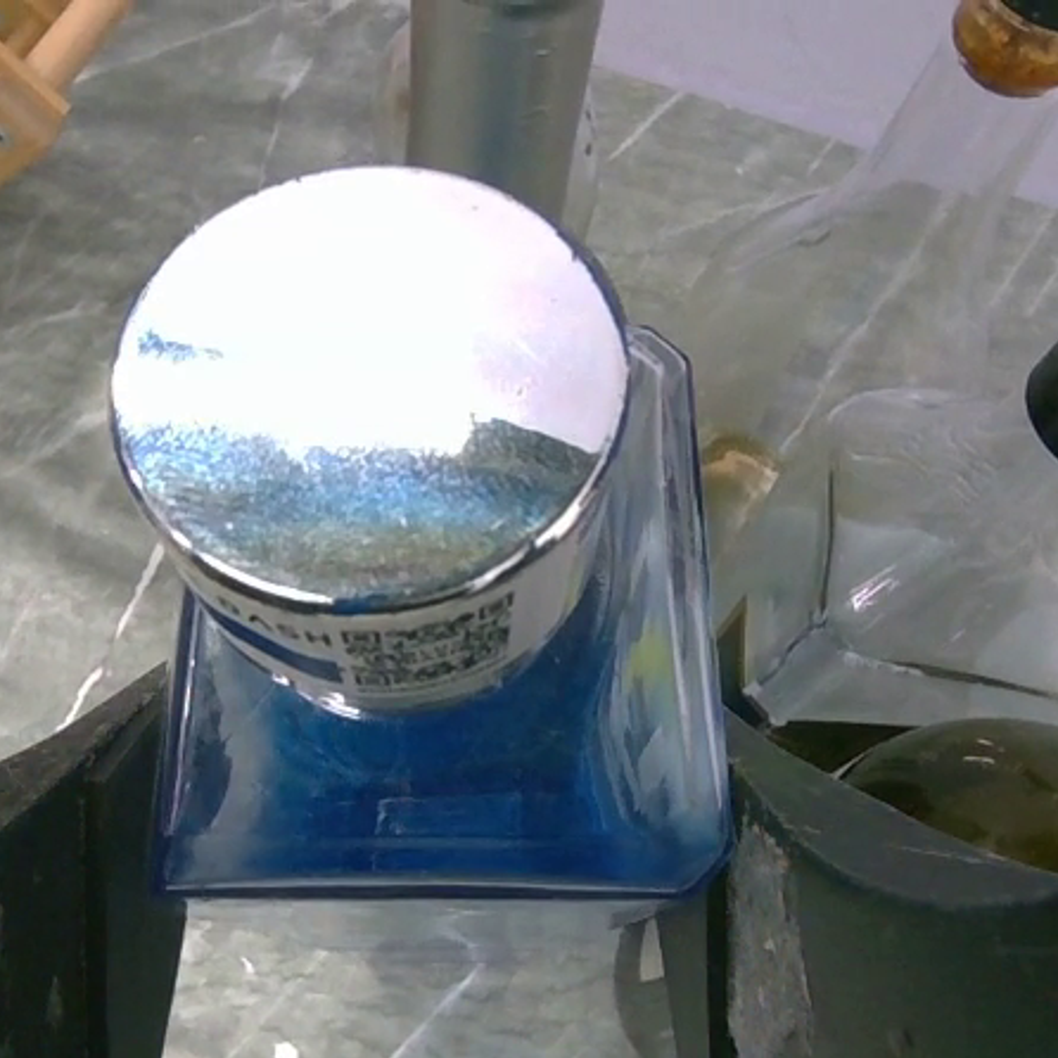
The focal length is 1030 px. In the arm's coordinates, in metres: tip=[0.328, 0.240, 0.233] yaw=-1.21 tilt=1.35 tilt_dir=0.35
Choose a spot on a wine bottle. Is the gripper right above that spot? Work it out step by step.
Wine bottle: pixel (831, 309)
Spot straight below the gripper: (429, 693)
Offset right in the image ≈ 0.103 m
Offset up in the image ≈ 0.129 m
Image right, in the arm's axes = (cos(yaw), sin(yaw)) = (cos(-1.21), sin(-1.21)) = (0.353, -0.936)
Image up, in the arm's axes = (-sin(yaw), cos(yaw)) = (0.936, 0.353)
Move = offset right * image right + offset up * image up = 0.103 * (0.353, -0.936) + 0.129 * (0.936, 0.353) = (0.157, -0.051) m
Goal = tip + move = (0.328, 0.240) + (0.157, -0.051) = (0.485, 0.189) m
Length of the move = sqrt(0.157^2 + (-0.051)^2) = 0.165 m
Lined up (within 0.02 m)? 0.165 >= 0.02, so no
